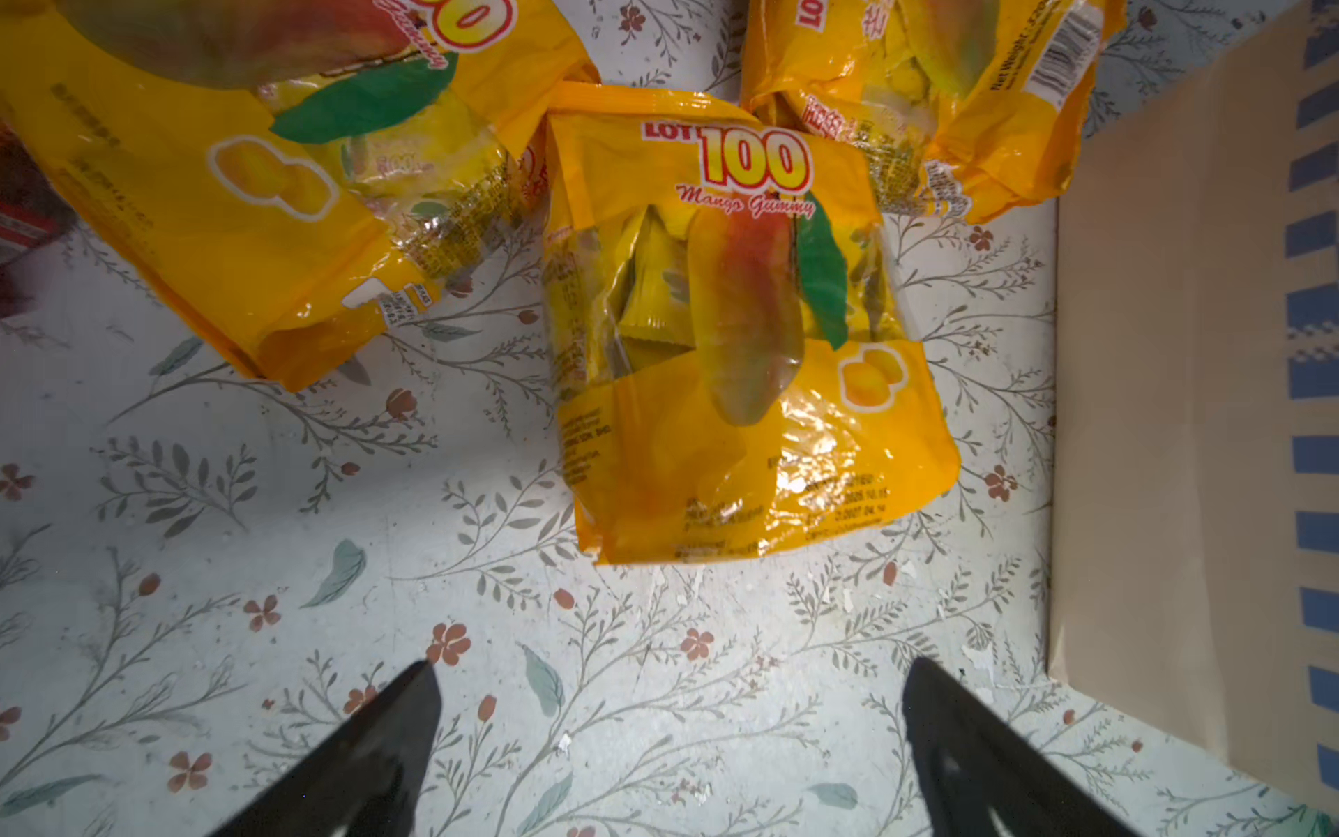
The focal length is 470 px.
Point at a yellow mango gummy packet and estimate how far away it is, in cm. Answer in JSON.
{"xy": [755, 431], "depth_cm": 13.8}
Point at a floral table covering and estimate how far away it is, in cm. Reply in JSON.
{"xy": [253, 545], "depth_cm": 18.0}
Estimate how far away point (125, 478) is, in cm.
17.3
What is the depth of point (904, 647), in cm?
23.1
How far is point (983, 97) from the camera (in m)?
0.231
